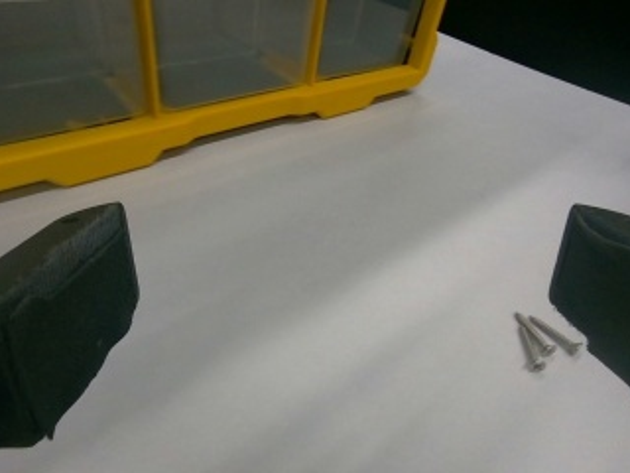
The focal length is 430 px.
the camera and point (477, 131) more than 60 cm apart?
Nope
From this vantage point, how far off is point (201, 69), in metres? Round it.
It's roughly 0.26 m from the lens.
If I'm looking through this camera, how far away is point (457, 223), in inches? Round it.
Maybe 10 in.
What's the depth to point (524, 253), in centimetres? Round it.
Close to 25 cm.
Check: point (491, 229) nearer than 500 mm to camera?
Yep
